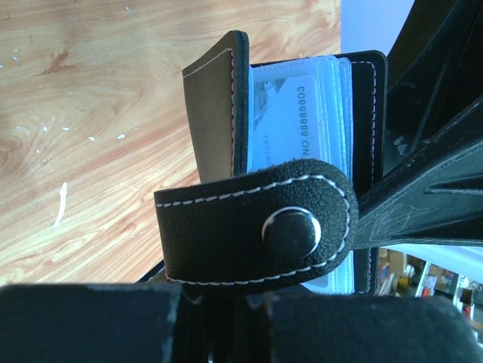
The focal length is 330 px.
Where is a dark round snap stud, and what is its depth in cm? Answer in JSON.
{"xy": [292, 226], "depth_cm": 7.1}
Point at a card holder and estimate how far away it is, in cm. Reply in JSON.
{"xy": [216, 76], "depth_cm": 10.7}
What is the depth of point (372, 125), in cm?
11.0
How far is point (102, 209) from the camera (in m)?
0.271
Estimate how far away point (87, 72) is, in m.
0.237
